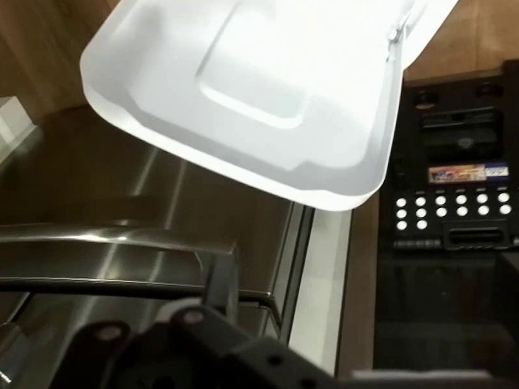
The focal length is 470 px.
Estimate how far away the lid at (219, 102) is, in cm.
42.9
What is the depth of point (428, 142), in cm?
101.4
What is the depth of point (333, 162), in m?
0.418
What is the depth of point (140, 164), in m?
1.076
